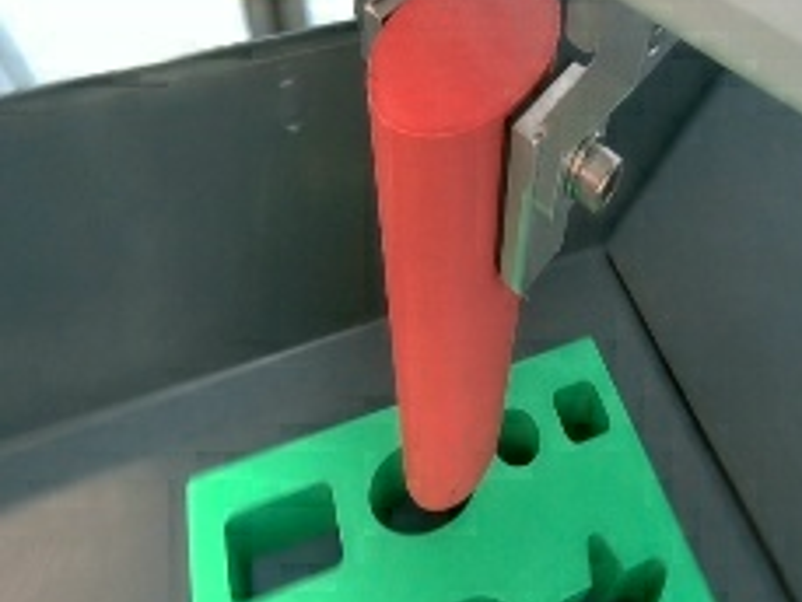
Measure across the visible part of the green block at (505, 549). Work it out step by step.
Physical size ≈ 23.9 cm
Edge pixels: (190, 549), (688, 549)
Size in pixels = 688 - 190 = 498 px
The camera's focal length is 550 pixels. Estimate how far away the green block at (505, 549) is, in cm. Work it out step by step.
Distance from the camera = focal length × physical size / size in pixels = 550 × 23.9 / 498 = 26.4 cm
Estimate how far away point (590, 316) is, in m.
0.39
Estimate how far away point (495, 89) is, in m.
0.11
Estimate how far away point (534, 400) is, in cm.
30.1
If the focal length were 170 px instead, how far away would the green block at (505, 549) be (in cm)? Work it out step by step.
Distance from the camera = focal length × physical size / size in pixels = 170 × 23.9 / 498 = 8.2 cm
